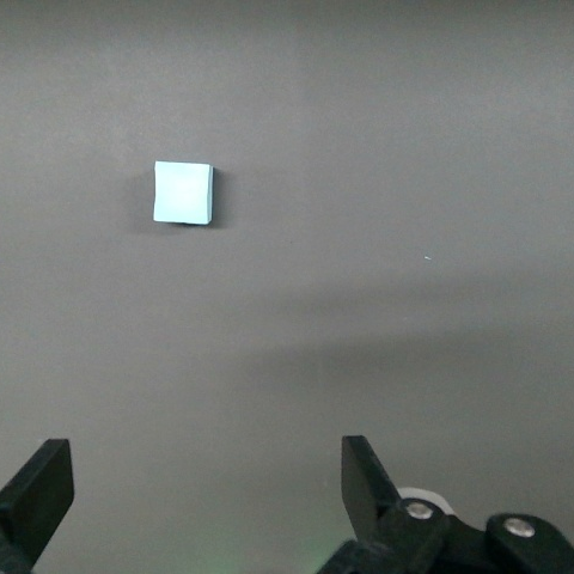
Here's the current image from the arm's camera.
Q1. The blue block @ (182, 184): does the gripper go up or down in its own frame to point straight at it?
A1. up

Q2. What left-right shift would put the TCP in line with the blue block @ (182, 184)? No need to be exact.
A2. 0.05 m to the left

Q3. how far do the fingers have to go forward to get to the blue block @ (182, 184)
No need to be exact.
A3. 0.34 m

